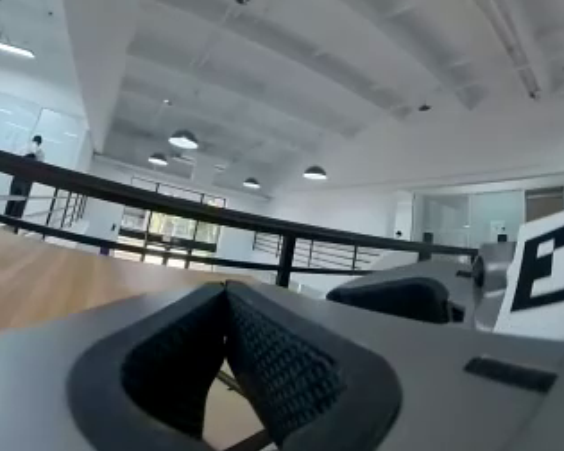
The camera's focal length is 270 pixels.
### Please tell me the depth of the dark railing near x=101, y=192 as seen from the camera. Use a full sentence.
From the viewpoint of this photo, the dark railing near x=101, y=192 is 893 mm away.

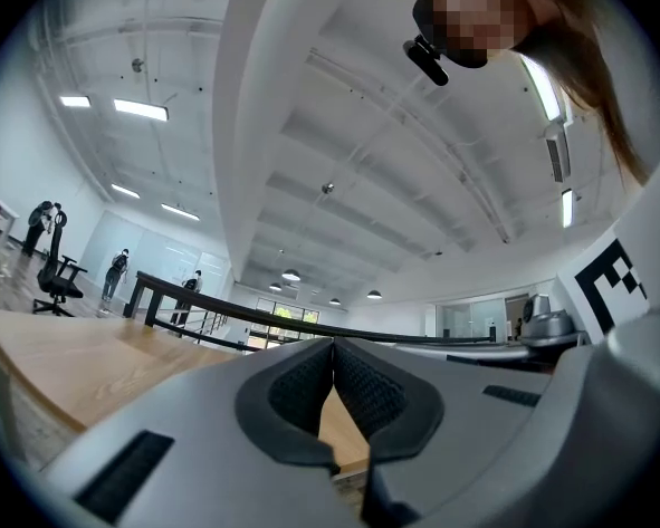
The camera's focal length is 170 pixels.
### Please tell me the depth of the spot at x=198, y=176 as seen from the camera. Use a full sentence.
From the viewpoint of this photo, the spot at x=198, y=176 is 3370 mm away.

